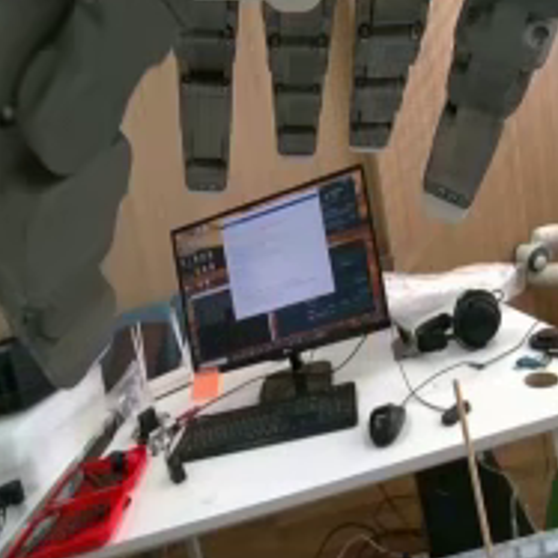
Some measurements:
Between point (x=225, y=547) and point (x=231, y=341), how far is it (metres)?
About 1.204 metres, straight-line.
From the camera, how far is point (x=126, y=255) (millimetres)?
2671 millimetres from the camera.
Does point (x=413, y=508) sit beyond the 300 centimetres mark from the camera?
No
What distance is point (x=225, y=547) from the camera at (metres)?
1.948 metres or so.
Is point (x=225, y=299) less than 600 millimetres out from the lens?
No
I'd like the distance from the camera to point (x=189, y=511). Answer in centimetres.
It's about 75.7 centimetres away.
